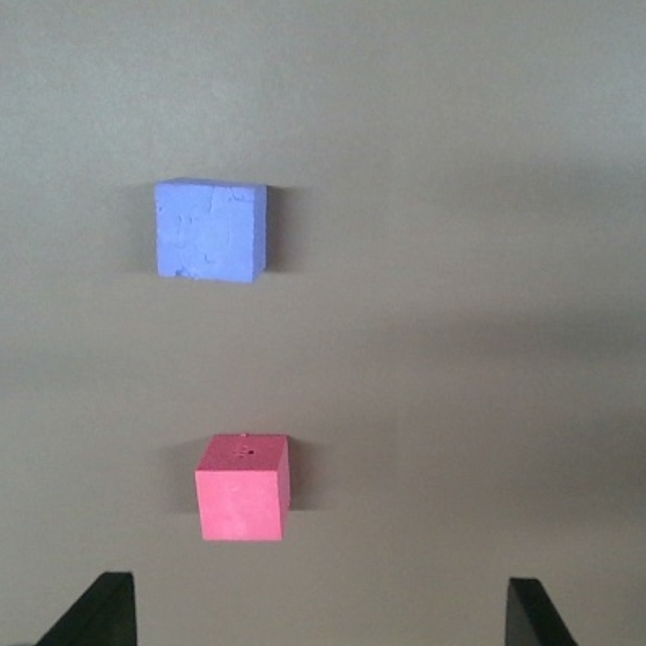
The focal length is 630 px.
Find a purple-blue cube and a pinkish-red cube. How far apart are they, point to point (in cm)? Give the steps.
Purple-blue cube: at (213, 230), depth: about 39.5 cm
Pinkish-red cube: at (243, 487), depth: about 45.6 cm
Difference across the image: about 17.2 cm
Depth difference = 45.6 - 39.5 = 6.1 cm
Distance = sqrt(difference across the image^2 + depth difference^2) = sqrt(17.2^2 + 6.1^2) = 18.2 cm
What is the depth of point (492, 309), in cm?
47.3
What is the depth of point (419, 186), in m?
0.443
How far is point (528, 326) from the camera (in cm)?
47.7
